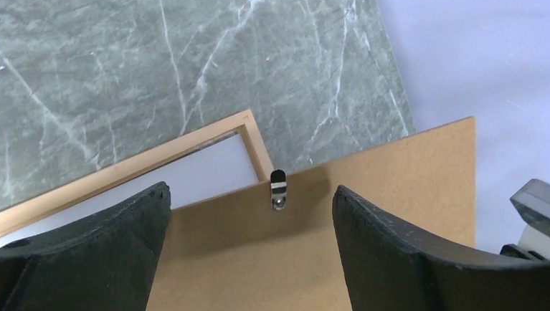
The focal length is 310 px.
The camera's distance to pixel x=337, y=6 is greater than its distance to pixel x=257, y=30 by 3.3in.
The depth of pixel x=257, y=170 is 15.1in.
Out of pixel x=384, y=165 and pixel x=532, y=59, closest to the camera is pixel x=384, y=165.
